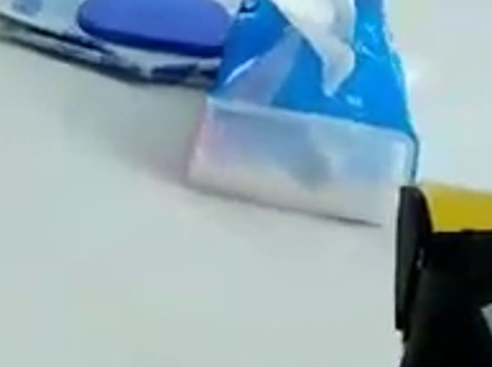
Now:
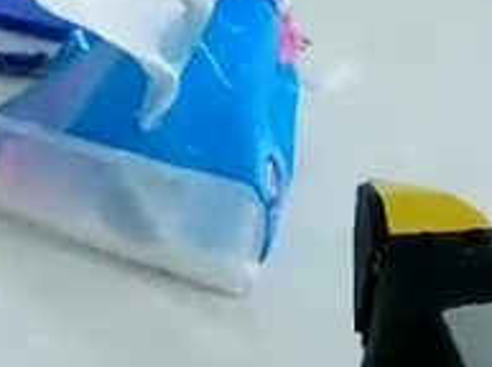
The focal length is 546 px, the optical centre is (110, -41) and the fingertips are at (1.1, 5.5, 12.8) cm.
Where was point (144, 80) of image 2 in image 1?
[319, 60]
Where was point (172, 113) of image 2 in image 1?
[350, 81]
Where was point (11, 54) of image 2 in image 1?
[166, 68]
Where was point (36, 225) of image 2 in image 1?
[235, 190]
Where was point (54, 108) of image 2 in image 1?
[260, 87]
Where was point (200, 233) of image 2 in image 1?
[373, 175]
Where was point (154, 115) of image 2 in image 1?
[334, 85]
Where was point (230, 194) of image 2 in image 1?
[396, 142]
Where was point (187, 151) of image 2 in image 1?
[364, 110]
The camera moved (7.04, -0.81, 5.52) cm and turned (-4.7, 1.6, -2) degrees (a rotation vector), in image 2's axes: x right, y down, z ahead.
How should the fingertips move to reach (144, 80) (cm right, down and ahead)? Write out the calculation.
Same point in image 1: (319, 60)
Lens distortion: too large to triangulate
Depth by eye ≈ 15.6 cm
Right of the camera = (x - centre x) * depth / focal length = (144 - 110) * 15.6 / 546 = 1.0 cm
Down from the camera = (y - centre y) * depth / focal length = (80 - (-41)) * 15.6 / 546 = 3.5 cm
Offset = (right, down, depth) - fingertips = (1.0, 3.5, 15.6) - (1.1, 5.5, 12.8) = (-0.1, -2.0, 2.8) cm
Would closing now pinch that exact spot? no
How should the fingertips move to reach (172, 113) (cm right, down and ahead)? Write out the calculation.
Same point in image 1: (350, 81)
Lens distortion: too large to triangulate
Depth by eye ≈ 15.1 cm
Right of the camera ≈ 1.8 cm
Down from the camera ≈ 4.4 cm
Offset = (right, down, depth) - fingertips = (1.8, 4.4, 15.1) - (1.1, 5.5, 12.8) = (0.7, -1.1, 2.3) cm
Would closing now pinch that exact spot? no
